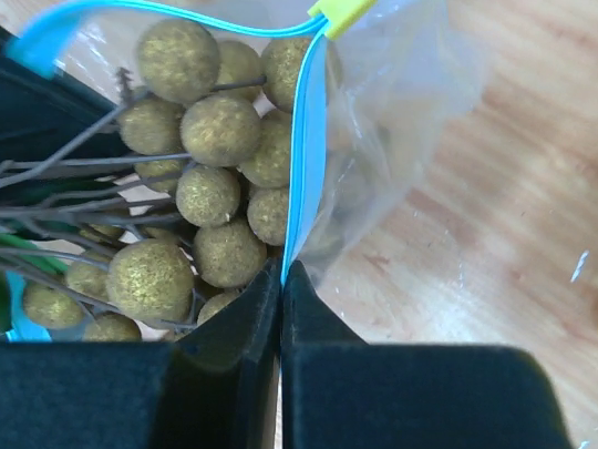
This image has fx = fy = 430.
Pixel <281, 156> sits 0.14 metres from the camera.
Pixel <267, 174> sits 0.15 metres from the camera.
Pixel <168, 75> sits 0.14 metres from the camera.
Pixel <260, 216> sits 0.15 metres from the camera.
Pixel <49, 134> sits 0.15 metres from the camera.
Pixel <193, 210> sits 0.15 metres from the camera.
